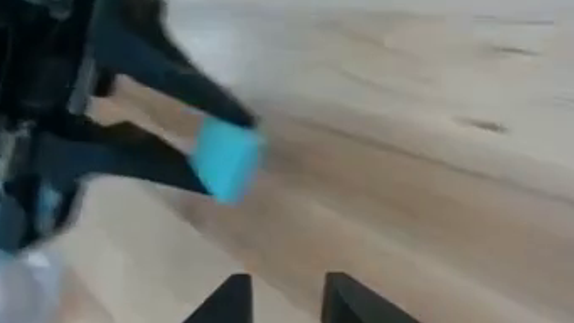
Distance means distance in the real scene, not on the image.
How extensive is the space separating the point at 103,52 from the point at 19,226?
0.094 metres

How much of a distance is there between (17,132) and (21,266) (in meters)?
0.240

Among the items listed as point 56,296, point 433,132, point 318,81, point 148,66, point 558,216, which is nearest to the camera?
point 558,216

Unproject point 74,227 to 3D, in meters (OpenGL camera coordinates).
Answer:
(-0.177, -0.055, -0.438)

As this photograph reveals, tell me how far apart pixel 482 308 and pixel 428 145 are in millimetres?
63

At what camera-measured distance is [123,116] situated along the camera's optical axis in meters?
0.417

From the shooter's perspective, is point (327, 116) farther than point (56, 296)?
No

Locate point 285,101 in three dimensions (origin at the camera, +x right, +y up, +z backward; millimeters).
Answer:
(-2, 29, -279)

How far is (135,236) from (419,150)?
21.7 cm

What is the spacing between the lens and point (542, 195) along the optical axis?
176 mm

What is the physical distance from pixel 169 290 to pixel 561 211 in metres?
0.218

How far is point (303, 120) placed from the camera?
0.868 ft

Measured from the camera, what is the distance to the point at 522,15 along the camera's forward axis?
0.649 ft

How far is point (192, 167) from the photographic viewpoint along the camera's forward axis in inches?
9.98

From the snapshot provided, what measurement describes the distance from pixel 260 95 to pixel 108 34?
0.304 ft

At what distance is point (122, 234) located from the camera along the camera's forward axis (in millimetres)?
374

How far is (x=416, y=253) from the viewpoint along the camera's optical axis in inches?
7.95

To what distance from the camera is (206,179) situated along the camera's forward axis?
0.808ft

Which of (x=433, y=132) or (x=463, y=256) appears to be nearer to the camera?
(x=463, y=256)

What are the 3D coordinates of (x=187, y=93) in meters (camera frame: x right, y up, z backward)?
(-0.044, 0.030, -0.239)

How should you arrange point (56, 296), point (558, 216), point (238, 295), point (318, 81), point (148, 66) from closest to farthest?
point (238, 295), point (558, 216), point (148, 66), point (318, 81), point (56, 296)

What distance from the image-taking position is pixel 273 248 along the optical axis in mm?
258

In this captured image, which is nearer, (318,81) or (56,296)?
(318,81)
